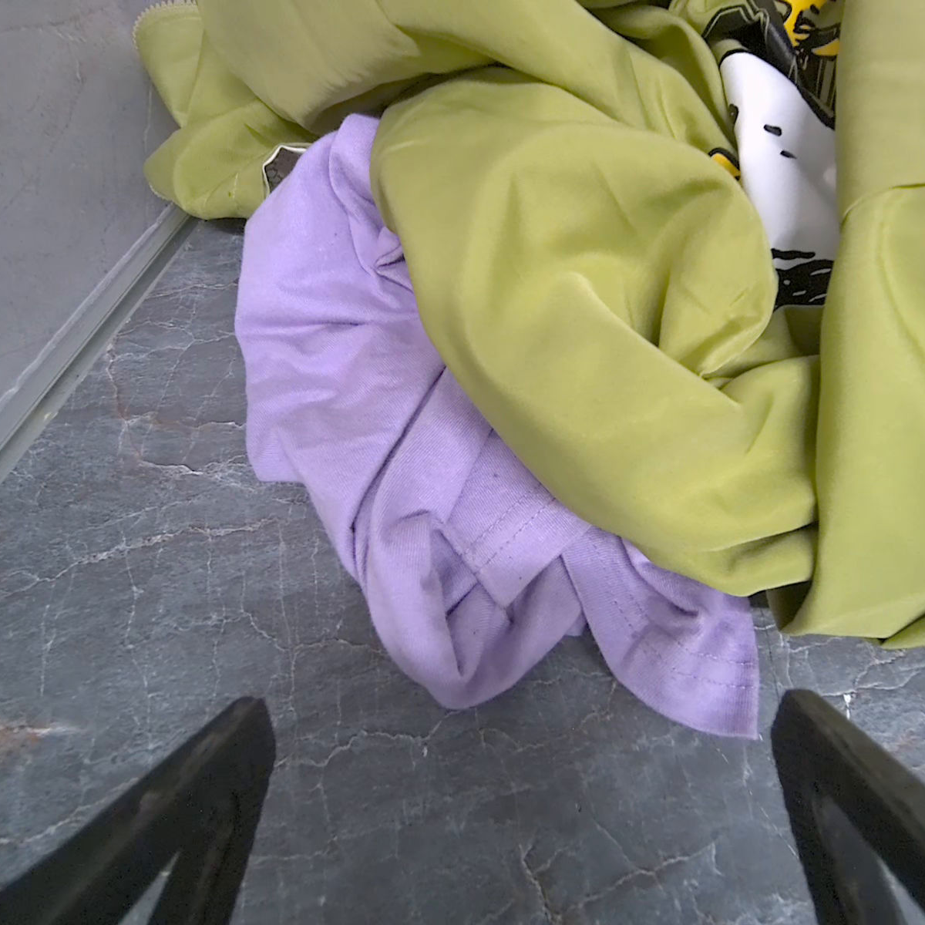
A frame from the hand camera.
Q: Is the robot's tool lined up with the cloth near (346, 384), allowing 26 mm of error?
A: No.
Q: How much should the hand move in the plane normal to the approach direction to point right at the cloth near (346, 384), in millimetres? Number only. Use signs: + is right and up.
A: -61, 22
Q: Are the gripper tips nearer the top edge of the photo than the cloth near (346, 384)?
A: No.
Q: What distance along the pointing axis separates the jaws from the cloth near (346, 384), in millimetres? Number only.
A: 111
